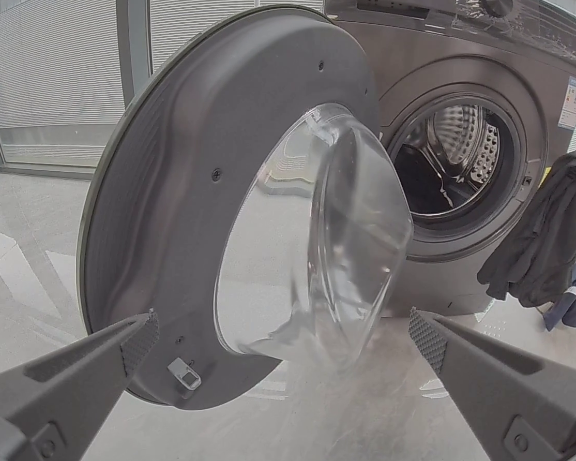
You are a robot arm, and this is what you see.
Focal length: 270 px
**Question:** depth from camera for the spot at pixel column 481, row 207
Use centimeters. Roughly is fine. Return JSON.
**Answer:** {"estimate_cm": 56}

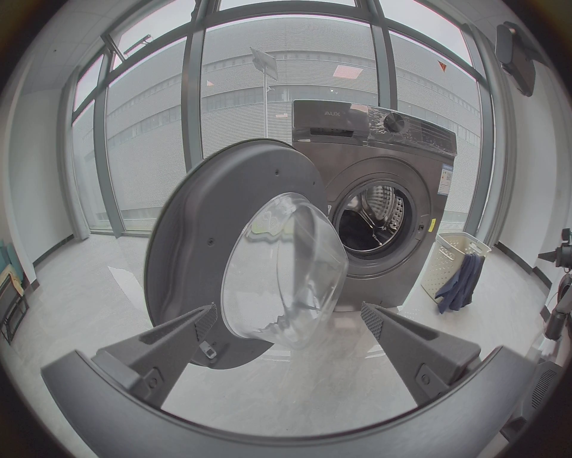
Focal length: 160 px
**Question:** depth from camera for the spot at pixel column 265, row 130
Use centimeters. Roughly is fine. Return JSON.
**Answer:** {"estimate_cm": 103}

